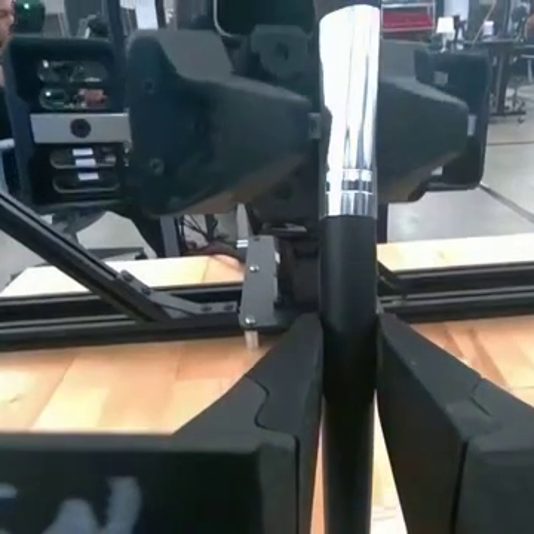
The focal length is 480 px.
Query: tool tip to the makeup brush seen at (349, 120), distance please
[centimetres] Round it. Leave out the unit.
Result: 5
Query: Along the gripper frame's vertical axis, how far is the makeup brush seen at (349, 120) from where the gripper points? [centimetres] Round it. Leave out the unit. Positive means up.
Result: 5
